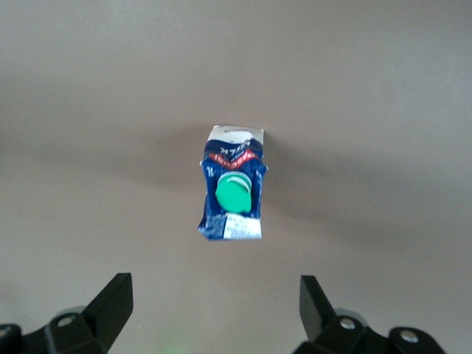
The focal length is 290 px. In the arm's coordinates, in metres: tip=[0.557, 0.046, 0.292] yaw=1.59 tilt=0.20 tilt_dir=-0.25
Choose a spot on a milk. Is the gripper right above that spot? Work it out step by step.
Milk: pixel (234, 193)
Going straight down, the gripper lands at: (230, 212)
Error right in the picture ≈ 0.004 m
Error up in the picture ≈ 0.020 m
Picture right, in the arm's axes = (cos(yaw), sin(yaw)) = (cos(1.59), sin(1.59)) = (-0.019, 1.000)
Picture up, in the arm's axes = (-sin(yaw), cos(yaw)) = (-1.000, -0.019)
Move = error right * picture right + error up * picture up = 0.004 * (-0.019, 1.000) + 0.020 * (-1.000, -0.019) = (-0.020, 0.004) m
Goal = tip + move = (0.557, 0.046) + (-0.020, 0.004) = (0.537, 0.050) m
Length of the move = sqrt((-0.020)^2 + 0.004^2) = 0.02040 m
Lined up (within 0.02 m)? 0.02040 >= 0.02, so no
